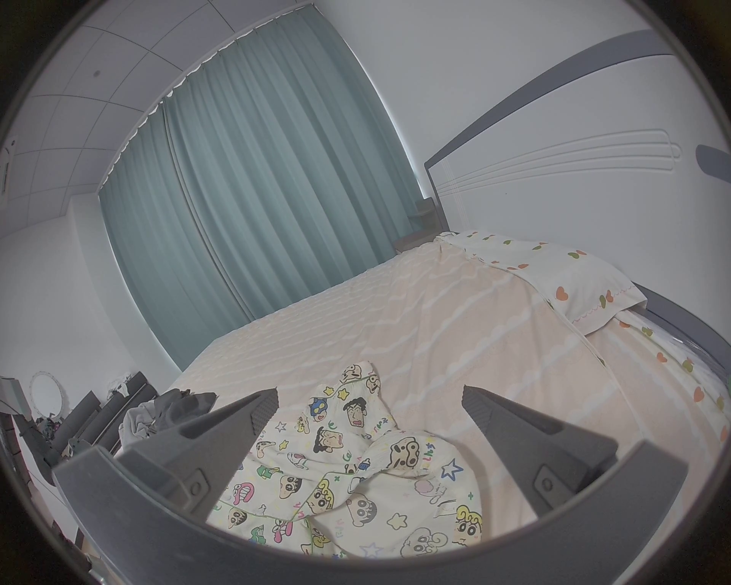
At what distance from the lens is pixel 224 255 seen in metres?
1.435

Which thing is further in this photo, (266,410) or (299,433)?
(299,433)

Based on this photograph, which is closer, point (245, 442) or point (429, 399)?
point (245, 442)

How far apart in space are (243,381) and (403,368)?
57.8 cm

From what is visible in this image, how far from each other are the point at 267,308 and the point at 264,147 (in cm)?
130.9

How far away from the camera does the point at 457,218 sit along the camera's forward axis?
933mm

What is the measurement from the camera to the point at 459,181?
736 millimetres

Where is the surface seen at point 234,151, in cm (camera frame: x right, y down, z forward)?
(-102.6, -109.8, 115.2)

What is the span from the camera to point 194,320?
5.526 feet

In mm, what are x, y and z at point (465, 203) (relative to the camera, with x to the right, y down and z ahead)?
(452, -400, 793)

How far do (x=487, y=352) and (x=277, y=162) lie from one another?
1651 mm

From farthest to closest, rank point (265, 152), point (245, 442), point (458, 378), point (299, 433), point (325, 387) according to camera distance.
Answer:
point (265, 152), point (325, 387), point (299, 433), point (458, 378), point (245, 442)

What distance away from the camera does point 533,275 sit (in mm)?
260

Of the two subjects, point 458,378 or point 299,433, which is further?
point 299,433

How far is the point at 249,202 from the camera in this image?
4.303 ft

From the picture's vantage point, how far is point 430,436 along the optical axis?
20.3 centimetres

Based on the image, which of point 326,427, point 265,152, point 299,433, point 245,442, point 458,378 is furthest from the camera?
point 265,152

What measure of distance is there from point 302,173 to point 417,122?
0.852 meters

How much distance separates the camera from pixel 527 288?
25.2 centimetres

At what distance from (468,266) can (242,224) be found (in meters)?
1.616

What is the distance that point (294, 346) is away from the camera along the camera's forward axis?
2.259 ft

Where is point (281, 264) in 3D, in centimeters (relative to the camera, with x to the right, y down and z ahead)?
(-67.3, -22.2, 150.5)
